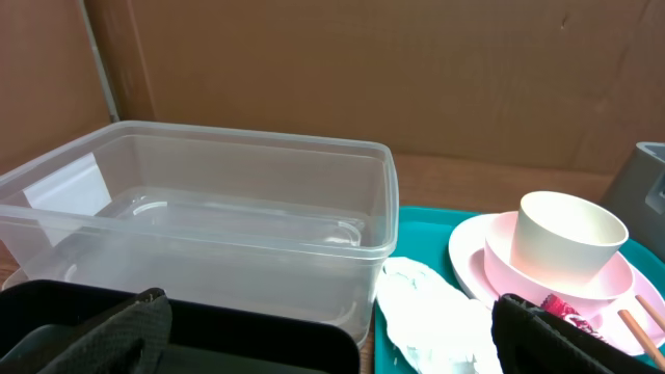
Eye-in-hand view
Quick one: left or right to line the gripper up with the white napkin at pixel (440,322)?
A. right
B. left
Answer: A
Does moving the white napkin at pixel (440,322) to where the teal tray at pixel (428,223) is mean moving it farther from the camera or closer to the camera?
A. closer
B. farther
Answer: B
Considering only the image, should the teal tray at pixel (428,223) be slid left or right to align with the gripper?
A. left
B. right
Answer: A
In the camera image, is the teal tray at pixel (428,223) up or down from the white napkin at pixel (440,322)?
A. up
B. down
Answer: A
